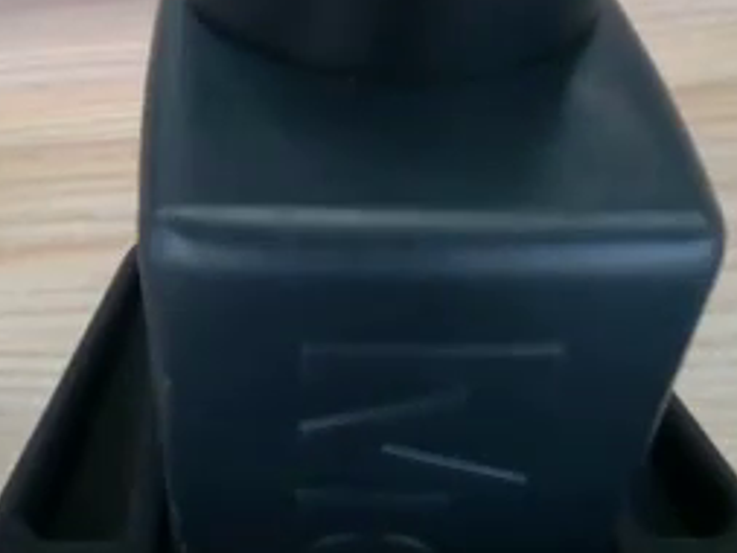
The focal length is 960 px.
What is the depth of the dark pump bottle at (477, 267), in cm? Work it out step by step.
True span ~ 3.4 cm
Endpoints: (144, 267), (718, 267)
Span in the image = 718 - 144 = 574 px
Distance = focal length * true span / span in the image = 960 * 3.4 / 574 = 5.7 cm
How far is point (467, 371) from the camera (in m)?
0.060
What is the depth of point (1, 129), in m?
0.285
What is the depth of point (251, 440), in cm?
6.5
